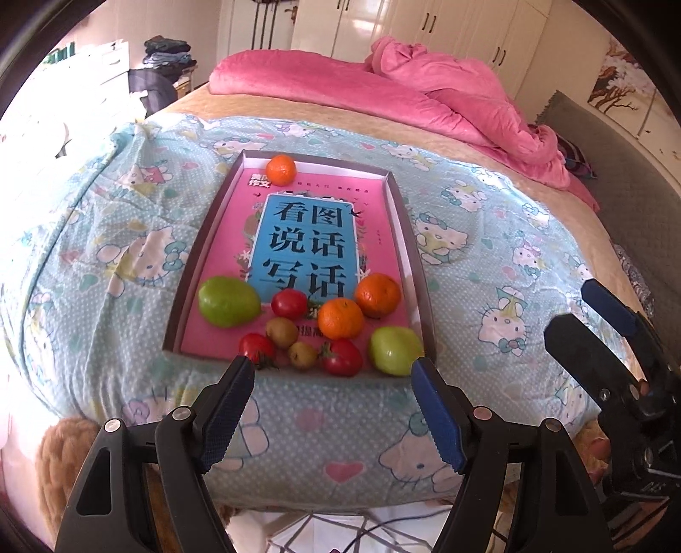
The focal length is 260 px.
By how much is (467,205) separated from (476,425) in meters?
0.464

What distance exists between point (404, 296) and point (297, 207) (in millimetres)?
170

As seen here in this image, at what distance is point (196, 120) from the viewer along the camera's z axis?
387 millimetres

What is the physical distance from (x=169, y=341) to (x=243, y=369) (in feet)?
0.386

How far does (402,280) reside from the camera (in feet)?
0.928

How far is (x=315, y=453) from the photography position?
0.178m

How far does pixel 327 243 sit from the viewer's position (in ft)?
0.948

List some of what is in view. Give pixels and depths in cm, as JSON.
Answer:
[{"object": "dark shallow tray", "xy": [193, 272], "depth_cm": 22.2}, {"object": "pink book", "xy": [306, 238], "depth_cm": 28.7}]

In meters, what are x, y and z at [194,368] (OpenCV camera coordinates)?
(-0.120, 0.065, 0.193)

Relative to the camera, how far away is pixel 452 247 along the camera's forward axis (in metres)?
0.348

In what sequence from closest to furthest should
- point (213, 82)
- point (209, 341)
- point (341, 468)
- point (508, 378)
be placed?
point (341, 468) → point (209, 341) → point (508, 378) → point (213, 82)

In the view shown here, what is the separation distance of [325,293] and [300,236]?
3.06 inches

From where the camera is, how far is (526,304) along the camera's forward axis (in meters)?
0.320

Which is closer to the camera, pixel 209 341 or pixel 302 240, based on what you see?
pixel 209 341

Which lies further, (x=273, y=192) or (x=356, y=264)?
(x=273, y=192)

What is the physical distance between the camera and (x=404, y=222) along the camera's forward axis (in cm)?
30.5

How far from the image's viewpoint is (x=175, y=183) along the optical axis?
0.303 m

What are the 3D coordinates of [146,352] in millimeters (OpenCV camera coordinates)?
(-166, 54, 182)
